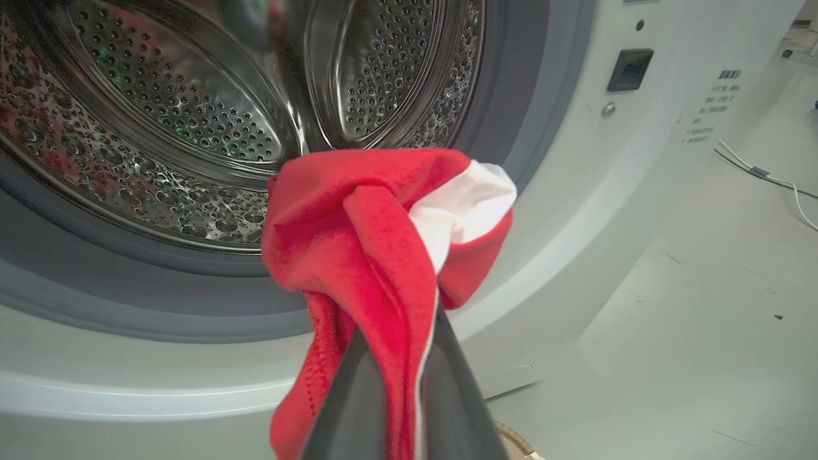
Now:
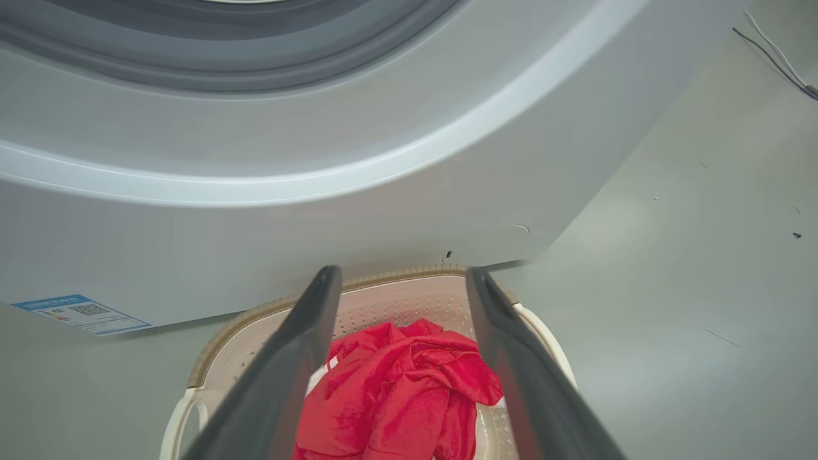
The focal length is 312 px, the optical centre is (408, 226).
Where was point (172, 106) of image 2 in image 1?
[244, 342]
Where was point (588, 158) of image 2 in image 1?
[574, 311]
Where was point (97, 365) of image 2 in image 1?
out of view
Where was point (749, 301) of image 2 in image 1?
[747, 391]
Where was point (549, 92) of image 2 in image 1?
[535, 290]
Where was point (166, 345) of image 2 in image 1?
out of view
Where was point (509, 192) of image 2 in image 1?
[512, 344]
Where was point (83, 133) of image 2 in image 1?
[168, 369]
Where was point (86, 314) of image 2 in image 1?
out of view
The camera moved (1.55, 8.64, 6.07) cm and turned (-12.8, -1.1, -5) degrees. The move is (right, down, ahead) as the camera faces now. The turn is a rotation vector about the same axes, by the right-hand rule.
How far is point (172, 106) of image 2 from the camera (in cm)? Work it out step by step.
Match in image 1: (244, 342)
Lens distortion: too large to triangulate
Depth by eye ≈ 16.3 cm
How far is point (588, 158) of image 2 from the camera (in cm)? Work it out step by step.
Match in image 1: (574, 311)
Lens distortion: small
Without the rotation = (574, 311) rotated by (12.8, 1.1, 5) degrees = (570, 254)
Parallax in y = 254 - 158 = 96 px
Pixels from centre = 254 - 226 = 28 px
Depth = (focal length · move down - pixels from centre · move ahead) / parallax = (312 · 8.64 - 28 · 6.07) / 96 = (2695.68 - 169.96) / 96 = 2525.72 / 96 = 26.3 cm
